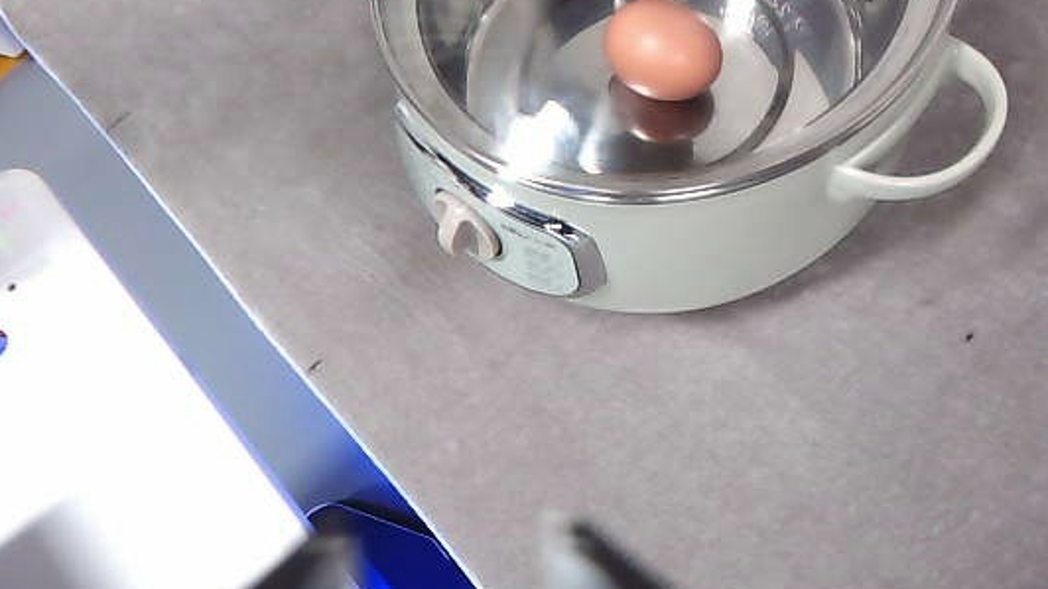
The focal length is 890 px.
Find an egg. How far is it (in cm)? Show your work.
Pixel: (662, 50)
Edge pixels: (620, 7), (704, 91)
Apparent size = √((704 − 620)² + (91 − 7)²) = 119 px
True size ≈ 5.6 cm
Distance = focal length × true size / apparent size = 890 × 5.6 / 119 = 41.9 cm
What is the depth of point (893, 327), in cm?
43.1
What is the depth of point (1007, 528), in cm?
39.4
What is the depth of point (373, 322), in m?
0.487
